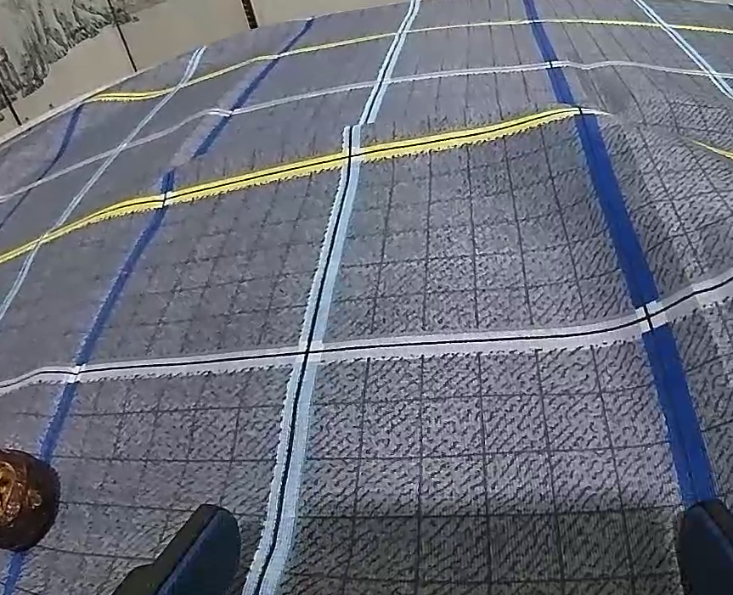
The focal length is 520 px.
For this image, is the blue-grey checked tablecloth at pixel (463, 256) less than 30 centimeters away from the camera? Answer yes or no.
yes
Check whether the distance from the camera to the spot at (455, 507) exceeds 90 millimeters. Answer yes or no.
yes
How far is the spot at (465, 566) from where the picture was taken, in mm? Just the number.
104
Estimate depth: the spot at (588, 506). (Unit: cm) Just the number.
10.5
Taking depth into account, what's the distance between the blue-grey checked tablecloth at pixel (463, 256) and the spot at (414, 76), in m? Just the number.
0.175
